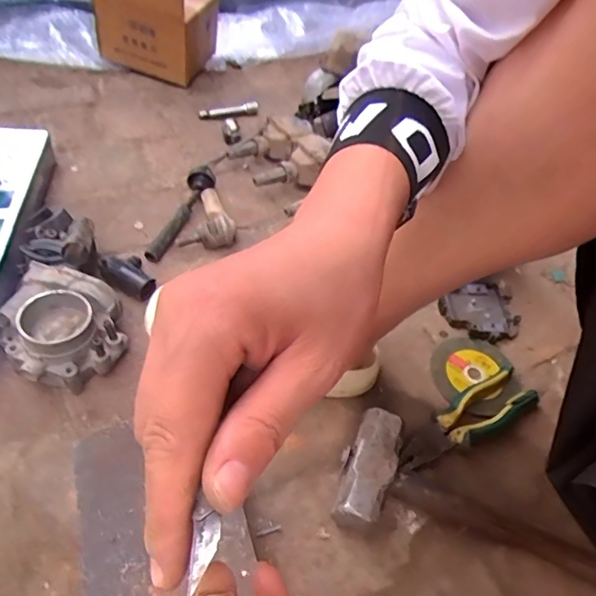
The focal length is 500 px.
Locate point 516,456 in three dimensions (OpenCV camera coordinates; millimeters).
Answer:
(235, 171, 534)

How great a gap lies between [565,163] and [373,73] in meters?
0.116

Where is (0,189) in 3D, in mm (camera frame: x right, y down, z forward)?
(-356, -130, 596)

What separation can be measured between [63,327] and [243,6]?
2.969 feet

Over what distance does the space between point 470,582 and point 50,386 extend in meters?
0.433

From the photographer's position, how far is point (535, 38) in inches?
9.92

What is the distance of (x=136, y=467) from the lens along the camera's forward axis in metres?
0.396

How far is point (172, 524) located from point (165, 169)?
675 millimetres

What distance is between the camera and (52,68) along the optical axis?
852mm

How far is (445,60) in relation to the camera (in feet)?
0.931

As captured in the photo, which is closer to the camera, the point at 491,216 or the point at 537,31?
the point at 537,31

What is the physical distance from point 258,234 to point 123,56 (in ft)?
1.490

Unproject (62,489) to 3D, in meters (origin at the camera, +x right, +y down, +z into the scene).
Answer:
(-0.205, 0.166, 0.432)

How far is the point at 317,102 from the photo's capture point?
2.745ft

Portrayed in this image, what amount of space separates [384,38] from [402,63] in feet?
0.122

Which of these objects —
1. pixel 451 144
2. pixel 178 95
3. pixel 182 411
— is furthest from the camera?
pixel 178 95

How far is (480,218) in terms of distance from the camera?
311 mm

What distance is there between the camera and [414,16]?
11.82 inches

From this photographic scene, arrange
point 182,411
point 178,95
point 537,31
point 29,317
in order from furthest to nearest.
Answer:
point 178,95 → point 29,317 → point 537,31 → point 182,411

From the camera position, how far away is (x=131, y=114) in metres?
0.842

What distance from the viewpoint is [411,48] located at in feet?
0.946

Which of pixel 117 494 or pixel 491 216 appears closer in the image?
pixel 491 216

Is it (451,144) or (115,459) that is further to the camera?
(115,459)
